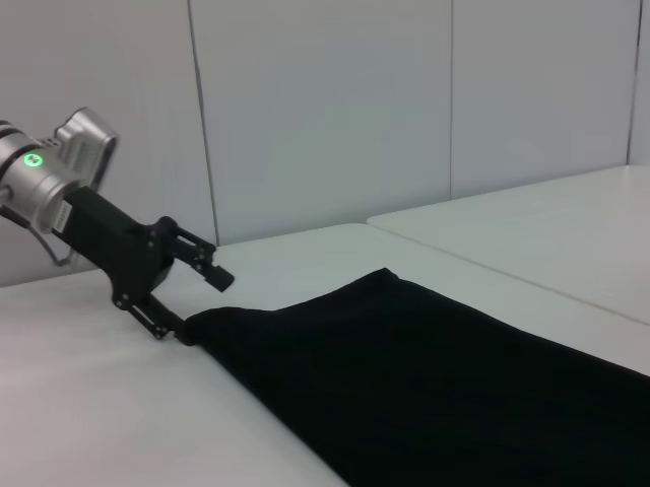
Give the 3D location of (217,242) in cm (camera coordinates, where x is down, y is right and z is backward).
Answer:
(-0.3, -15.0, -81.4)

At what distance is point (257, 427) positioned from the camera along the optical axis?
0.389m

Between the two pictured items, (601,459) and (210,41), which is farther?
(210,41)

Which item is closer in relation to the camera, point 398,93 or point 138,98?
point 138,98

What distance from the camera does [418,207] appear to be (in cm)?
95.1

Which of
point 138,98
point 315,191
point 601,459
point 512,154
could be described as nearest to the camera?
point 601,459

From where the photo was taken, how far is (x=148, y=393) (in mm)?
441

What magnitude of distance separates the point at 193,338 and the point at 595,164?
85.8 cm

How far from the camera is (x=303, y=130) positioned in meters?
0.836

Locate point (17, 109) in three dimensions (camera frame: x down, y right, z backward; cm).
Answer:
(-14.8, -34.1, -67.6)

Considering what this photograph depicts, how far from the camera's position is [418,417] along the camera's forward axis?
1.260ft

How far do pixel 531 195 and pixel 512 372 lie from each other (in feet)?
1.959

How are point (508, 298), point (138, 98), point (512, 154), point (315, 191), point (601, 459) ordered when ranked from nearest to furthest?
point (601, 459), point (508, 298), point (138, 98), point (315, 191), point (512, 154)

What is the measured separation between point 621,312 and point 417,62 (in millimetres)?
501

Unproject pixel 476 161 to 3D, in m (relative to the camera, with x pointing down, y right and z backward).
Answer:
(-0.134, 0.233, -0.989)

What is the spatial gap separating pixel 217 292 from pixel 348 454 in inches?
12.47

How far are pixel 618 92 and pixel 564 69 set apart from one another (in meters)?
0.133

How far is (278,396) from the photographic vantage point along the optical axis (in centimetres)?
41.7

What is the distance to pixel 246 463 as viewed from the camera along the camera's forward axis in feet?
1.166

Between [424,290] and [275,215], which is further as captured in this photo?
[275,215]

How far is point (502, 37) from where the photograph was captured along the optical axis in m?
0.943

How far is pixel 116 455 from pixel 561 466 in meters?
0.254

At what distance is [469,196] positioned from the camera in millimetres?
997
